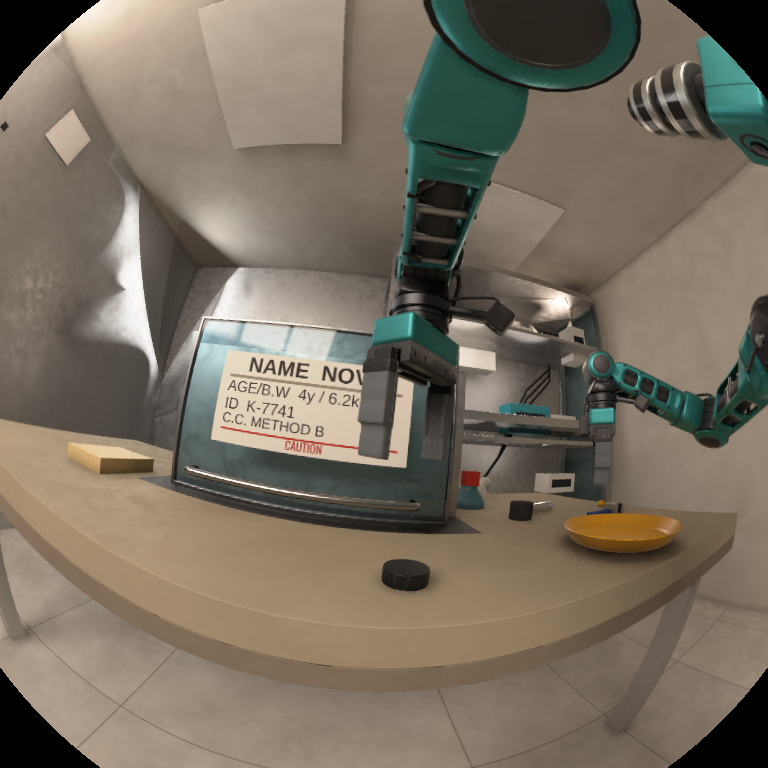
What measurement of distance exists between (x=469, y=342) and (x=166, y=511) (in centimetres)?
224.1

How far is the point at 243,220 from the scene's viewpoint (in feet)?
6.233

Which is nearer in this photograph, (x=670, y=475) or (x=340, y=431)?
(x=340, y=431)

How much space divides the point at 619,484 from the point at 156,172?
169.85 inches

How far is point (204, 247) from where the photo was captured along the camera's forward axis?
2.205 m

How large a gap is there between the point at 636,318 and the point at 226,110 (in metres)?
3.204

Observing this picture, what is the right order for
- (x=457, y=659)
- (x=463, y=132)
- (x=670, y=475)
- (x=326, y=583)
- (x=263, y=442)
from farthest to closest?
(x=670, y=475) > (x=263, y=442) > (x=326, y=583) > (x=457, y=659) > (x=463, y=132)

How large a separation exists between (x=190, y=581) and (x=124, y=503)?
0.912ft

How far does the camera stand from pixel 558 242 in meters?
1.772

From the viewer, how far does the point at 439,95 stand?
86mm

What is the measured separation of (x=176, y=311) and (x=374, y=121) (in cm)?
247.7

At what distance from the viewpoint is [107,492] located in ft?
1.081

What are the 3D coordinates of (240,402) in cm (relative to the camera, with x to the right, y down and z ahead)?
(-34.8, 4.5, 63.8)

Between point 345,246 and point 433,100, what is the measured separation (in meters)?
2.416

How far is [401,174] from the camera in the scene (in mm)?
1468

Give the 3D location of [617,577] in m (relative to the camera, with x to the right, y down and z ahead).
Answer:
(0.323, 0.268, 0.239)

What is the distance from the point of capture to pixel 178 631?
0.167 metres

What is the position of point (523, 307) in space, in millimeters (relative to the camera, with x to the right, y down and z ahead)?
(1300, -713, 2403)

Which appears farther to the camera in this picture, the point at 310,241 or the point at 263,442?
the point at 310,241

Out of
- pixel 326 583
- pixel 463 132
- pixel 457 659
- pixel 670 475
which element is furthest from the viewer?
pixel 670 475

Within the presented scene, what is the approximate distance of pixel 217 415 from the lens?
2.048 ft

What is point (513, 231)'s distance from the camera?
177.3 centimetres

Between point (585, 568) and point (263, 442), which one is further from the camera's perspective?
point (263, 442)
